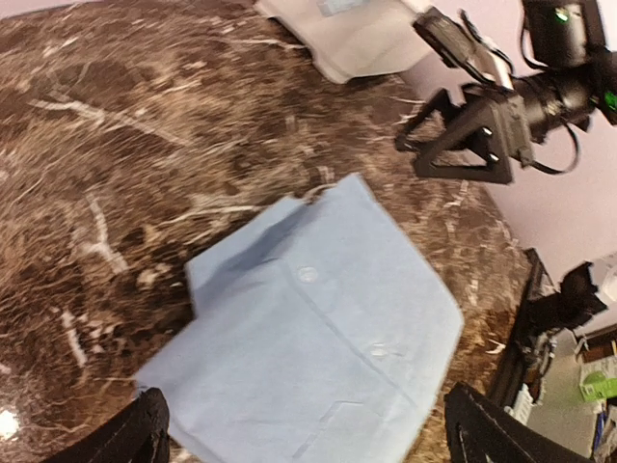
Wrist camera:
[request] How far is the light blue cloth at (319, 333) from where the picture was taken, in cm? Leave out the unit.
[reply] 23.2
